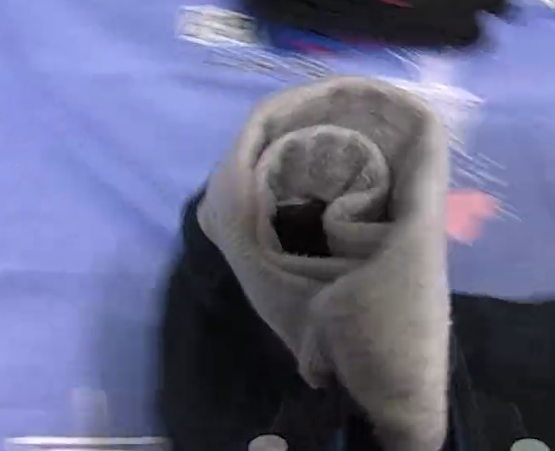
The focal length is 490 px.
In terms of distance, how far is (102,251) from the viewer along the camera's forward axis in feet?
1.030

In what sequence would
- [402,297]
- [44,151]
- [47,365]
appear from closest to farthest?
[402,297], [47,365], [44,151]

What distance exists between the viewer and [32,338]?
0.900 feet

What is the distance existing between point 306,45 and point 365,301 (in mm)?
378

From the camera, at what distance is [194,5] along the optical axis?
0.412m

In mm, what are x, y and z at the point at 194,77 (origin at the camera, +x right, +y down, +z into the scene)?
(-71, -120, 387)

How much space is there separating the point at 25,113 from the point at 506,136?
0.448m

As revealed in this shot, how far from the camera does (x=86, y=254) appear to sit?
0.310 m

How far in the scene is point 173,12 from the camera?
40.3cm

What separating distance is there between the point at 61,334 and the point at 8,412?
61 mm

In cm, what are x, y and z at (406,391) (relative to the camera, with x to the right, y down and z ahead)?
(2.4, 3.2, 8.8)

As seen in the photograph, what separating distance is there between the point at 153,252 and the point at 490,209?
285 mm

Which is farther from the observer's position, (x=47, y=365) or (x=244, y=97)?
(x=244, y=97)

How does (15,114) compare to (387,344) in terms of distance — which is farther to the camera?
(15,114)

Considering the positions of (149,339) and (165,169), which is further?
(165,169)

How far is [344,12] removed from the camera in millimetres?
348

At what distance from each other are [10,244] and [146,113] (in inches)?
5.60

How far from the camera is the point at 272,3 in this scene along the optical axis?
1.092 feet

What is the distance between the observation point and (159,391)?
0.270m

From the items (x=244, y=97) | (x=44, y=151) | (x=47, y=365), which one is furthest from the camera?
(x=244, y=97)

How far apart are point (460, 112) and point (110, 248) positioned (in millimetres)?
346

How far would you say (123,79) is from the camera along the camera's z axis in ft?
1.217

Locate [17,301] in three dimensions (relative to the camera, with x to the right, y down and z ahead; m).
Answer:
(-0.172, 0.046, 0.283)
